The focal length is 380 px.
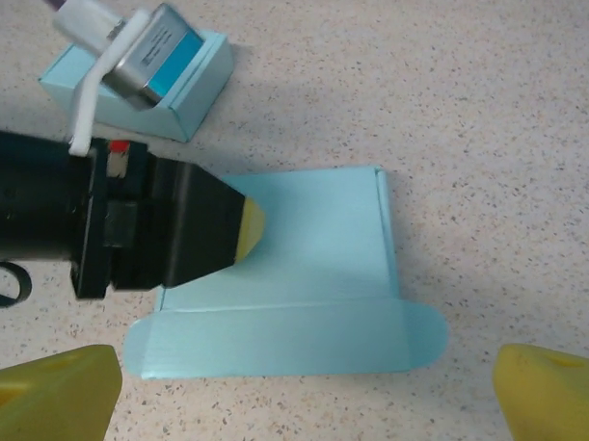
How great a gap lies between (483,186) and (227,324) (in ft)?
0.74

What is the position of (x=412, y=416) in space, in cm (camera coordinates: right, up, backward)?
(7.3, -12.2, -23.0)

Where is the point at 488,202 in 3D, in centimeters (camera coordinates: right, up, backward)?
(15.3, 1.4, -29.4)

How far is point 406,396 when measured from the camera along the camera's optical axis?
23.6cm

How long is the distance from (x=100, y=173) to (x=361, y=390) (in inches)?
7.77

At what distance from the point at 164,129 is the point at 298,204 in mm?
165

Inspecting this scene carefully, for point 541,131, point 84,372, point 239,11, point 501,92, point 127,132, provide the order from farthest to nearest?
point 239,11, point 127,132, point 501,92, point 541,131, point 84,372

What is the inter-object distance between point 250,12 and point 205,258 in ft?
1.21

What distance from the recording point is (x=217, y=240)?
7.36 inches

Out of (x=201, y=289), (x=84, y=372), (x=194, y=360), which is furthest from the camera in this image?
(x=201, y=289)

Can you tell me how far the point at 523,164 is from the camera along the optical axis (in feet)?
1.01

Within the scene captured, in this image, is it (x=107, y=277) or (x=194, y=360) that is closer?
(x=107, y=277)

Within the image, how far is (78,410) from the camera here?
0.08 m

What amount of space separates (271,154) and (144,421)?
0.23 meters

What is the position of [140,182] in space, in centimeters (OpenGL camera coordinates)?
(-6.8, 1.7, -16.6)

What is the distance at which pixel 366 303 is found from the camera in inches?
8.39

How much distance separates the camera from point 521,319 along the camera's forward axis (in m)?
0.25

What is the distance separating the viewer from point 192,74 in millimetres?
337

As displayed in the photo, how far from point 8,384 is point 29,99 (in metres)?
0.44

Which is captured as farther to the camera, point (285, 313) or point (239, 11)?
point (239, 11)

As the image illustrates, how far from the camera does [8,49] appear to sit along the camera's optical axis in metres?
0.46

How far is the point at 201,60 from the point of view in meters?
0.34

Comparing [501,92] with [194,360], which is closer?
[194,360]
